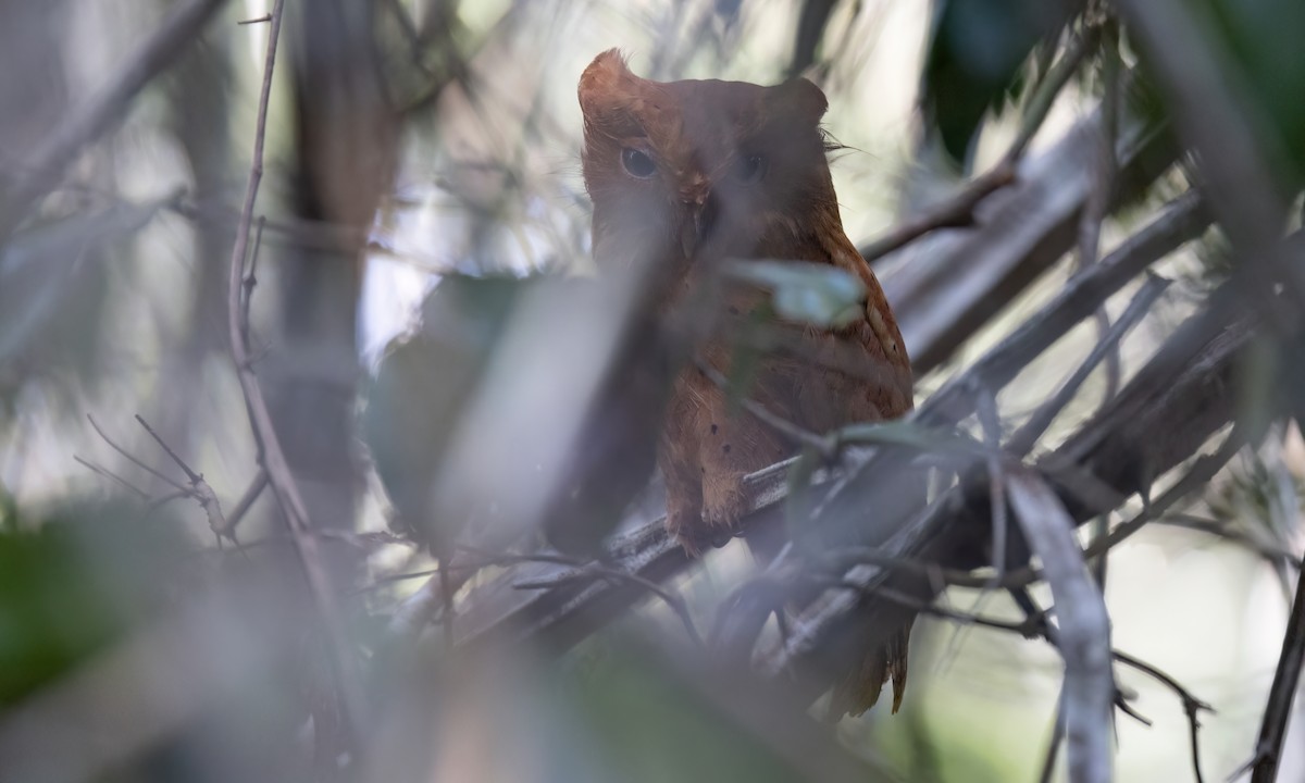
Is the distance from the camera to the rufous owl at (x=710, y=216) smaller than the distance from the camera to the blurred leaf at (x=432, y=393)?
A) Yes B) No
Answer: B
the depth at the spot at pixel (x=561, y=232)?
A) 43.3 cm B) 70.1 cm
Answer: B
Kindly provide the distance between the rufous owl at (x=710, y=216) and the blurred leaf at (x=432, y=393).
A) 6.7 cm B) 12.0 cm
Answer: B
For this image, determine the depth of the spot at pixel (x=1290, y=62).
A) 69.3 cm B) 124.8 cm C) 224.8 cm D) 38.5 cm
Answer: D
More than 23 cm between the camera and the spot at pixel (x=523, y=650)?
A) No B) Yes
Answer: B
